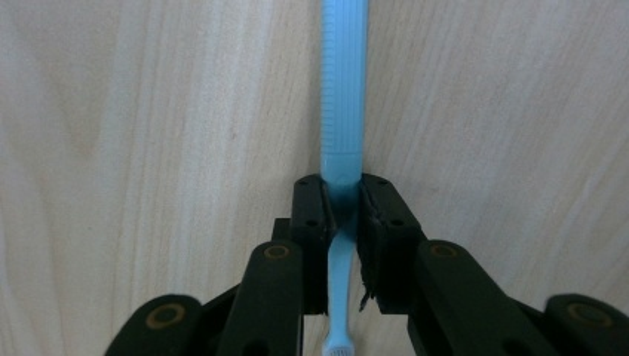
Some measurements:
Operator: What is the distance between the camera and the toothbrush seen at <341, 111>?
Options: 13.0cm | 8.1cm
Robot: 8.1cm
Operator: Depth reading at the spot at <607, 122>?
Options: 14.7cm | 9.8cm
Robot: 9.8cm
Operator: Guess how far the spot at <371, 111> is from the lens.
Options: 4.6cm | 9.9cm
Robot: 9.9cm
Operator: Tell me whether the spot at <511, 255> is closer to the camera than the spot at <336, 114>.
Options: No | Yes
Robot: No
